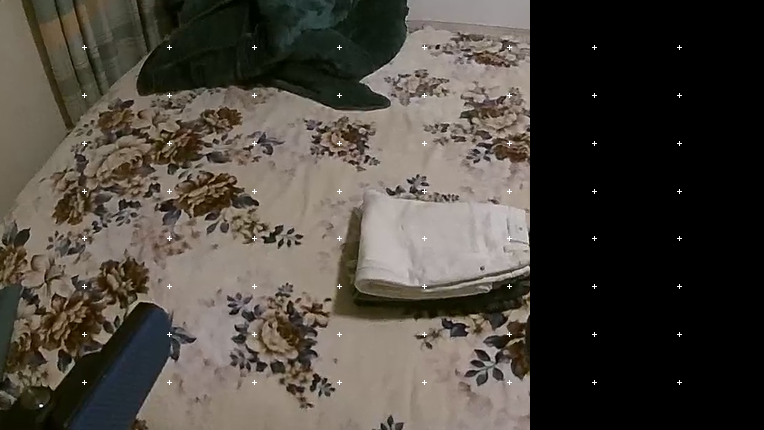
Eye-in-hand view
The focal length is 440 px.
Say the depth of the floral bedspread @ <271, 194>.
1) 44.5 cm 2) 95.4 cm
2
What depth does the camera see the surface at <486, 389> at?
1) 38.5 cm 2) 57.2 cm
2
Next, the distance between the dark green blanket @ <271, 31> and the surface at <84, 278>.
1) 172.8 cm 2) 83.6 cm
2
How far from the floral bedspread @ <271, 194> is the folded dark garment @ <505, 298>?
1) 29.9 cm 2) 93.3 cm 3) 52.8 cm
3
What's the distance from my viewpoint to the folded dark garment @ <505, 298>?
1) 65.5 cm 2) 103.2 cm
1
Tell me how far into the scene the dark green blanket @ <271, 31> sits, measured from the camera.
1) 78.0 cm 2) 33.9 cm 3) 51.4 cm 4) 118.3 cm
4
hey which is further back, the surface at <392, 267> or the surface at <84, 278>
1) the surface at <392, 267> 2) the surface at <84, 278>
2
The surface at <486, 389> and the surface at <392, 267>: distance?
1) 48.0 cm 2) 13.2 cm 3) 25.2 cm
3
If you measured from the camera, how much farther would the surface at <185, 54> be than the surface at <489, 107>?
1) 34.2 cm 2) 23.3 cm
2
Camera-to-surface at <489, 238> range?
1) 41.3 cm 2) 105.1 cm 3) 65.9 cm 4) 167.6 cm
3
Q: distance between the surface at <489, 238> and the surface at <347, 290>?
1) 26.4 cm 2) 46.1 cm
1
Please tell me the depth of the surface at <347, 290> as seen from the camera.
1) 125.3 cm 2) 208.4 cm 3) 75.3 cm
3
